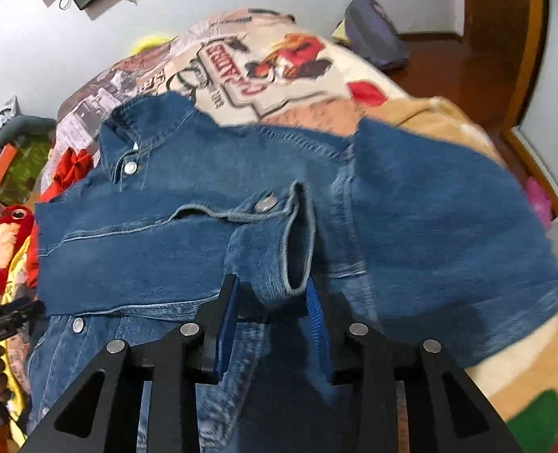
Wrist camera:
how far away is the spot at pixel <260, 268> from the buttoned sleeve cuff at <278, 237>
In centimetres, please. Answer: 2.2
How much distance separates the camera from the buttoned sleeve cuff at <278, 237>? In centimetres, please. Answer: 15.1
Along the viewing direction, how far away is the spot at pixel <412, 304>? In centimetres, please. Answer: 13.3
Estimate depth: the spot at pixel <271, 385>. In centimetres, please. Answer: 12.2
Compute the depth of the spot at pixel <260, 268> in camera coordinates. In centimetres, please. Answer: 14.4
